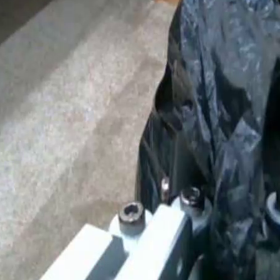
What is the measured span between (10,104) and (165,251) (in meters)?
0.63

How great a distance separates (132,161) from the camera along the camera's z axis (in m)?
0.58

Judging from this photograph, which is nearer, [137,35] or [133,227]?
[133,227]

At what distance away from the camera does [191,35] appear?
4.73 inches

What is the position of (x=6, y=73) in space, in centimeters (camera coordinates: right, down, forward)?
(-28.1, -10.8, 70.2)

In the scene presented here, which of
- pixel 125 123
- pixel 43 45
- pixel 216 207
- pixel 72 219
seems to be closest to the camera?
pixel 216 207

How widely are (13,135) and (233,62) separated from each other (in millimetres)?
572

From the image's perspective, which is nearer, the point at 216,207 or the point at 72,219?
the point at 216,207

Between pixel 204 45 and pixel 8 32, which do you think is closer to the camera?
pixel 204 45

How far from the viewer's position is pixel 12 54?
734 millimetres

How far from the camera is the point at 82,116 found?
2.085 ft

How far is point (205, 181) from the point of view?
0.358 ft

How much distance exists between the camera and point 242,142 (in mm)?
97

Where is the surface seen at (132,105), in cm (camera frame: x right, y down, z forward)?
(-1.3, -5.6, 65.4)

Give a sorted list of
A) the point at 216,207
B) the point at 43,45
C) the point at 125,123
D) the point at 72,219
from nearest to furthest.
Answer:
the point at 216,207
the point at 72,219
the point at 125,123
the point at 43,45

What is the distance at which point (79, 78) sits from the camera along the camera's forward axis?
2.285ft

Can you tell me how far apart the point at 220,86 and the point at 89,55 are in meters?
0.66

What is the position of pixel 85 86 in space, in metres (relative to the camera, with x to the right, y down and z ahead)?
(-0.113, -0.088, 0.683)

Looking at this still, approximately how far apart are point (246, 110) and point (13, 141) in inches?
22.46

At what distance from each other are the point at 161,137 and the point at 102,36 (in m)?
0.66

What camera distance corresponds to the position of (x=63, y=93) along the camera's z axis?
0.67 metres

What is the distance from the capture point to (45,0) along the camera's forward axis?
853mm

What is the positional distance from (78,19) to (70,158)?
0.34 metres
